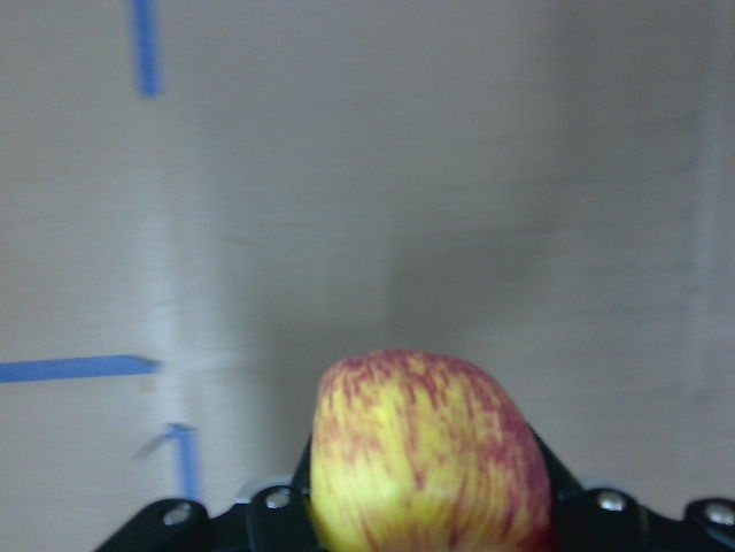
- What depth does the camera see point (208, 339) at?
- about 25.2 centimeters
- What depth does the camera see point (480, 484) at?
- about 10.7 centimeters
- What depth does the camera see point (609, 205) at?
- about 22.9 centimeters
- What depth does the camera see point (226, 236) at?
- about 24.1 centimeters
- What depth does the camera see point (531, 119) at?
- about 22.3 centimeters
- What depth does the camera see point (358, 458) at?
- about 11.1 centimeters
